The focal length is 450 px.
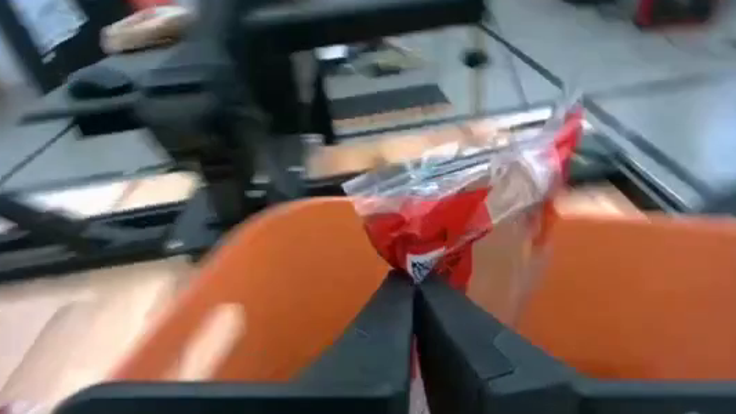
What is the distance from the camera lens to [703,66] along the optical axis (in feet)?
8.481

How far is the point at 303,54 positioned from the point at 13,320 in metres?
0.503

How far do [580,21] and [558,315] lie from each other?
419.6 cm

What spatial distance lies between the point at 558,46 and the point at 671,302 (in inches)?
139.37

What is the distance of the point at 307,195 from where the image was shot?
0.466 metres

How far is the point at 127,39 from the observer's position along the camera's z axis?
0.910 meters

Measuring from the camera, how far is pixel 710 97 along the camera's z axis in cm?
225.6

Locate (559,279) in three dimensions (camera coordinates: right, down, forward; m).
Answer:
(0.096, 0.036, 0.220)

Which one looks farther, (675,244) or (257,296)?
(257,296)

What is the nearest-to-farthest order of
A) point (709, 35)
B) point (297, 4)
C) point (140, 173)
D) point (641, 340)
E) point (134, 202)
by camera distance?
point (641, 340) → point (134, 202) → point (140, 173) → point (297, 4) → point (709, 35)

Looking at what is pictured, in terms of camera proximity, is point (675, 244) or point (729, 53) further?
point (729, 53)

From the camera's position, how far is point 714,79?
242.2 cm

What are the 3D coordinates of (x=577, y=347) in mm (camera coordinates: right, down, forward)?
(113, 75, 237)

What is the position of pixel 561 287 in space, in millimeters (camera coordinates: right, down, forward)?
(97, 41, 222)

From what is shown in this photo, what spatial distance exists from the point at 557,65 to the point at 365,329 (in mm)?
3260

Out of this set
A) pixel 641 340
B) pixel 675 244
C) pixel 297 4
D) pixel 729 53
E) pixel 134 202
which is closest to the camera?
pixel 675 244

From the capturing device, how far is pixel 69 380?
334 millimetres

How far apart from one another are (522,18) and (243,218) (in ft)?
14.098

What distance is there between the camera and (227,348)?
0.227m

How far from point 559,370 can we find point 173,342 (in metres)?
0.182

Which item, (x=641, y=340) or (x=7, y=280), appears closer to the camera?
(x=641, y=340)

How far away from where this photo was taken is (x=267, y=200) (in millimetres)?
437

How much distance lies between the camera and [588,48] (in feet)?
10.195
